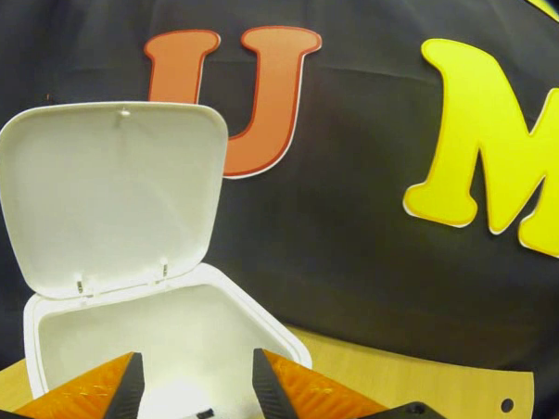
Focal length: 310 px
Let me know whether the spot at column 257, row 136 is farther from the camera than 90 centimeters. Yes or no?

No.

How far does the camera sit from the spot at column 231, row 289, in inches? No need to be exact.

The camera is 12 inches from the spot at column 231, row 289.

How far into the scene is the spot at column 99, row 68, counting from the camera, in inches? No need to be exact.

I'd say 20 inches.

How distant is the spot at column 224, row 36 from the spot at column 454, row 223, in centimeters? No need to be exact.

About 50 centimeters apart.

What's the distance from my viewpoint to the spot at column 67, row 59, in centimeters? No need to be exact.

Approximately 47 centimeters.

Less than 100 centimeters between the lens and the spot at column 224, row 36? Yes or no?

Yes.

